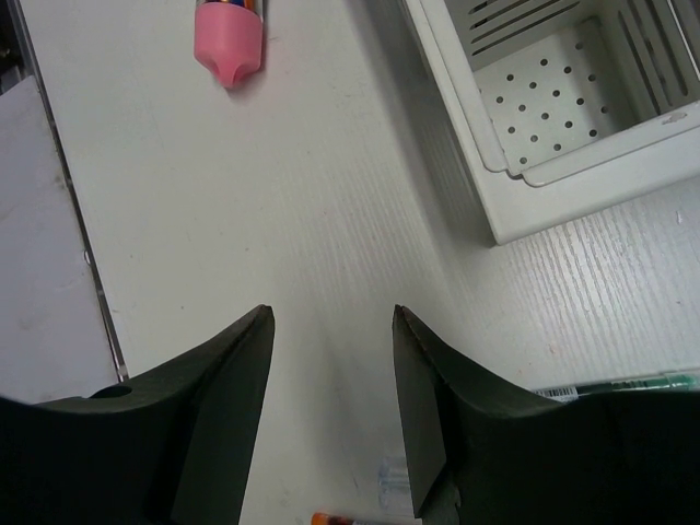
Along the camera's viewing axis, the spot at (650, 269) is 23 cm out.
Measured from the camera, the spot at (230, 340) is 11 cm away.
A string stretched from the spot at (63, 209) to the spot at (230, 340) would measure 32 cm.
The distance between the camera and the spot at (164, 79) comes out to 32 cm.
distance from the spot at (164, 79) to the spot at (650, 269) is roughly 35 cm
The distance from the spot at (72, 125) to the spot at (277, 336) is 25 cm.
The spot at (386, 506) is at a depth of 25 cm.
